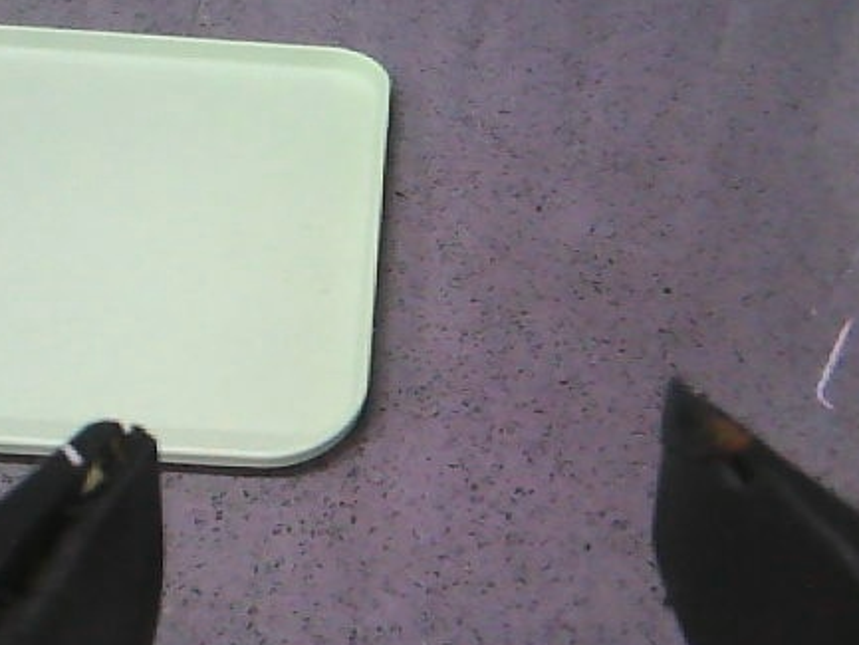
Euclidean distance, fingertips → the green tray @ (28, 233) in cm? 33.7
